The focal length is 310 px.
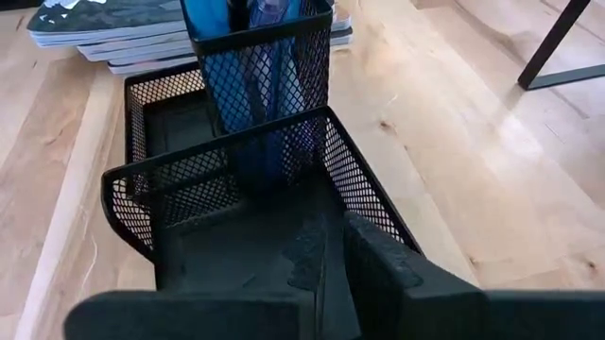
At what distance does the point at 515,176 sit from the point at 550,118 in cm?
6.6

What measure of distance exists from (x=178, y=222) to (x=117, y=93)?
0.14 m

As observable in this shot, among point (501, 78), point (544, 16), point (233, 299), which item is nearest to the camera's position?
point (233, 299)

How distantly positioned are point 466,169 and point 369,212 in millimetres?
87

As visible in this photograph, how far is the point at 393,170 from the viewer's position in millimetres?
195

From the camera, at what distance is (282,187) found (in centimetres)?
18.4

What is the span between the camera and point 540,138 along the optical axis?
0.678 feet

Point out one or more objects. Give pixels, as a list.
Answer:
- mesh wall (364, 193)

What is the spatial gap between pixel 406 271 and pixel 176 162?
0.12 meters

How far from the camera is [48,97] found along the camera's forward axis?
24.9cm

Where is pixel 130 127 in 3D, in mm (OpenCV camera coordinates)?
(-110, -28, 193)

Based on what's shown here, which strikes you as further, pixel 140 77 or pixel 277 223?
pixel 140 77

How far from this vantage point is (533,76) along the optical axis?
22.5cm

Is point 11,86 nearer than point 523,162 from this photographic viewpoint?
No

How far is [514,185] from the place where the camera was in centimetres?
18.5

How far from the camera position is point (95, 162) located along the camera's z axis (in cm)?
20.6

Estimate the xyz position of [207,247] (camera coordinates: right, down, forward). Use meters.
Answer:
(-0.052, 0.041, 0.164)

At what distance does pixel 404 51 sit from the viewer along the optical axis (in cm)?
27.0
